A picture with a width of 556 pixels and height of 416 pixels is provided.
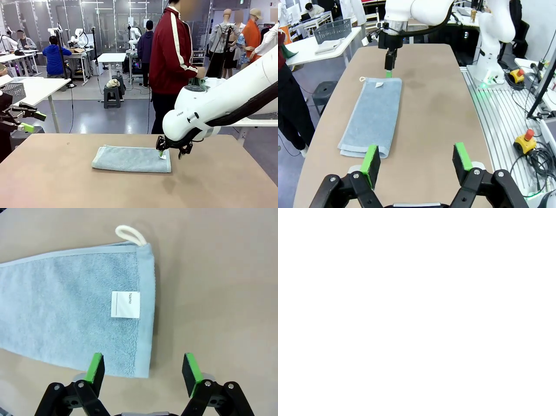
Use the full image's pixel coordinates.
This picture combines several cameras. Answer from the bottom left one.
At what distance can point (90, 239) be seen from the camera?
17.8cm

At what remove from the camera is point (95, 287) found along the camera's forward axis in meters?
0.190

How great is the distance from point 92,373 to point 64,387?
2.5cm

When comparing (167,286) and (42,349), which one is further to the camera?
(42,349)

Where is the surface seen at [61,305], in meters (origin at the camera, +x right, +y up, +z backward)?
(-0.109, 0.013, -0.201)

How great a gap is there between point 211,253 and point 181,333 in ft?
0.339

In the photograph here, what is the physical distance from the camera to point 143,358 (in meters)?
0.190

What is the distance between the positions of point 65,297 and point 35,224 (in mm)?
138

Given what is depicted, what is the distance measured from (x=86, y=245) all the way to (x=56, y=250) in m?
0.051

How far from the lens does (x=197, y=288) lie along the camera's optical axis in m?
0.173

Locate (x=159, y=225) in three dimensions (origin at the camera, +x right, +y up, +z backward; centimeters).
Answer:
(2.3, 10.5, -16.3)

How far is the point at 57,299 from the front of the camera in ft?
0.658

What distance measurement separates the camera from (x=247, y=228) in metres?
0.144

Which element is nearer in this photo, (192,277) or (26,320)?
(192,277)

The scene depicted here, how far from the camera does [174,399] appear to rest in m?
0.211

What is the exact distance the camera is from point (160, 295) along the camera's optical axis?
0.595ft

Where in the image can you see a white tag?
(125, 303)
